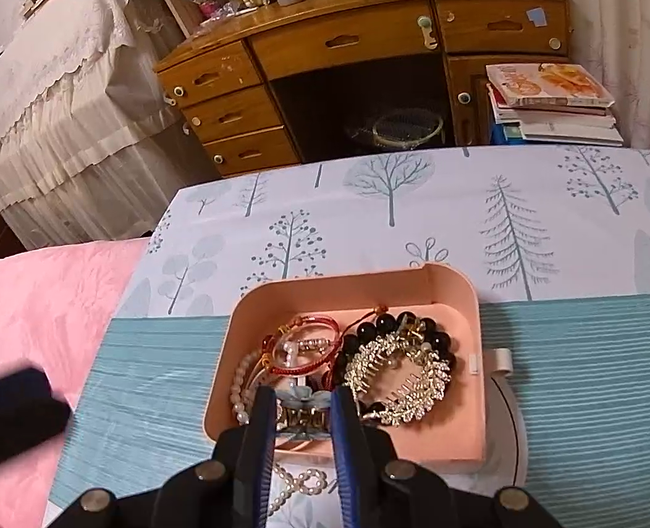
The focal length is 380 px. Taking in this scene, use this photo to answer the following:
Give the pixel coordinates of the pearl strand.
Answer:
[302, 481]

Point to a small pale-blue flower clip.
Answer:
(302, 410)

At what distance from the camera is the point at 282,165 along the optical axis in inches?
49.34

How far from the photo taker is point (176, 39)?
1143 millimetres

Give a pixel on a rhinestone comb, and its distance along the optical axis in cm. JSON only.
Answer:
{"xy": [398, 379], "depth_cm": 25.3}

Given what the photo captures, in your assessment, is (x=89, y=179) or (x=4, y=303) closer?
(x=4, y=303)

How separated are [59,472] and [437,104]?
141.5 cm

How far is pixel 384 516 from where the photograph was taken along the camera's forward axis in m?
0.067

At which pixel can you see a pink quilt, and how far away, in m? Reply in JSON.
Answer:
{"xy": [22, 305], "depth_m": 0.755}

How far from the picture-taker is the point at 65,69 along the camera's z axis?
1.015m

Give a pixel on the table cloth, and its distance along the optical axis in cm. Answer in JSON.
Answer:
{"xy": [610, 368], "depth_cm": 20.4}

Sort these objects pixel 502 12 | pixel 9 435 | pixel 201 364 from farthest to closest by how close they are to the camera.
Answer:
pixel 502 12, pixel 201 364, pixel 9 435

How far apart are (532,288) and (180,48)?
1.254 m

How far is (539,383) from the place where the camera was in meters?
0.220

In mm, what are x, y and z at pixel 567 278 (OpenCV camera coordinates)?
(195, 7, 259)

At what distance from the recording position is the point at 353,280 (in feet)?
0.892

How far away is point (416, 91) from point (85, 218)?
1480mm

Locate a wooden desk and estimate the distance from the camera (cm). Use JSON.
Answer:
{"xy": [362, 39], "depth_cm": 84.7}

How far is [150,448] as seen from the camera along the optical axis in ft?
0.902

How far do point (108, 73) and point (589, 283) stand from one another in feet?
4.364

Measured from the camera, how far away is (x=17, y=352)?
0.647 metres

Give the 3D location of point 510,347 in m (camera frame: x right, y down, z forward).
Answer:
(0.134, 0.057, 0.243)

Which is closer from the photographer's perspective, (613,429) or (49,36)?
(613,429)
